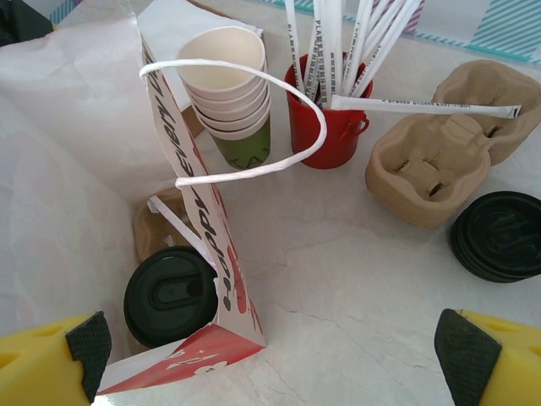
- depth to the surface at (428, 375) (mm): 336
- the surface at (509, 132) depth (mm): 348
- lens-to-surface at (155, 123) distance (mm): 173
